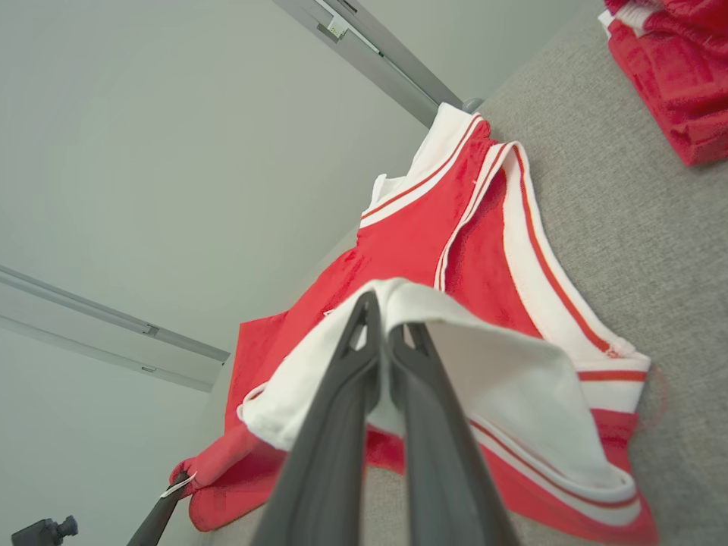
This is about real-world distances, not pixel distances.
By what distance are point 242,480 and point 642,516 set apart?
33.3 cm

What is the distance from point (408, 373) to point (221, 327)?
3.489 feet

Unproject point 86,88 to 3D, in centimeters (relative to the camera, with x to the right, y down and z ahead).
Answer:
(-46.4, -30.9, 60.8)

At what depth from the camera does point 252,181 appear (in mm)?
722

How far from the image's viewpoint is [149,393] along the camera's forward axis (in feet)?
3.196

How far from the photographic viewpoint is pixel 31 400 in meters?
0.794

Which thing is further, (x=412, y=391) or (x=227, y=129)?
(x=227, y=129)

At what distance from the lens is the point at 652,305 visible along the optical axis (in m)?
0.130

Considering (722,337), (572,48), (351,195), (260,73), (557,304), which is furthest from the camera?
(351,195)

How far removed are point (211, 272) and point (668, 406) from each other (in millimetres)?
914

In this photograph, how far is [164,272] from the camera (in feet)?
2.948

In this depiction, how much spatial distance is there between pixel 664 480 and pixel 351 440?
10.8 centimetres

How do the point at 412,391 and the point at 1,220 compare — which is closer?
the point at 412,391

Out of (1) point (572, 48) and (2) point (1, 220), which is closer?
(1) point (572, 48)

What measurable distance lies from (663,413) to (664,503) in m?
0.026

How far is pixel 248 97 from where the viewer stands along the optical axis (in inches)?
24.07

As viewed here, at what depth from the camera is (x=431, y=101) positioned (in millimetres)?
607

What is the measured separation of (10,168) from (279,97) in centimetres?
56.4

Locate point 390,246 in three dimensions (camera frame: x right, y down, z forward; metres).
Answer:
(0.021, -0.022, 0.300)

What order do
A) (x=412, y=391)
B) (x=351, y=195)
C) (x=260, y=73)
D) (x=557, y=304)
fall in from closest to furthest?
1. (x=412, y=391)
2. (x=557, y=304)
3. (x=260, y=73)
4. (x=351, y=195)

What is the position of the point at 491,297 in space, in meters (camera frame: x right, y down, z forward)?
(0.065, 0.012, 0.187)

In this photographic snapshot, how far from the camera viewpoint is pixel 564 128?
0.658 feet

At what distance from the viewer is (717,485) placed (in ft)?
0.318
